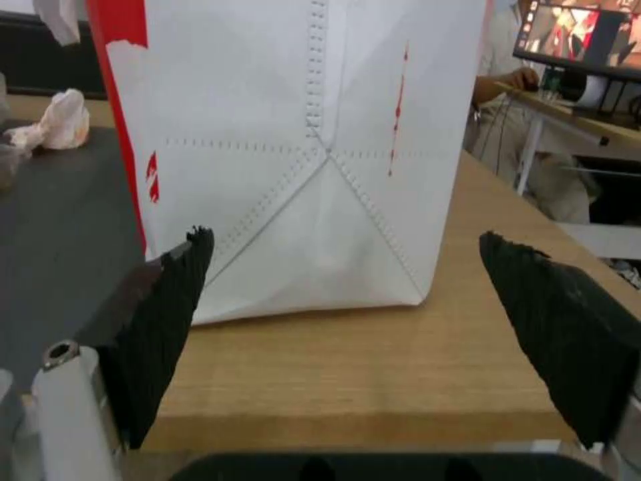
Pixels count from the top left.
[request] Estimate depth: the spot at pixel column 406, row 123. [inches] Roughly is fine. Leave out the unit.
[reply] 8
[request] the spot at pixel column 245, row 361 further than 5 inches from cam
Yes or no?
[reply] Yes.
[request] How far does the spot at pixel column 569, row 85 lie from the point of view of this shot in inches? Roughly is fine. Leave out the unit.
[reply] 45
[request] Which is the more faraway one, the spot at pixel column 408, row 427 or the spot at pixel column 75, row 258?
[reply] spot at pixel column 75, row 258
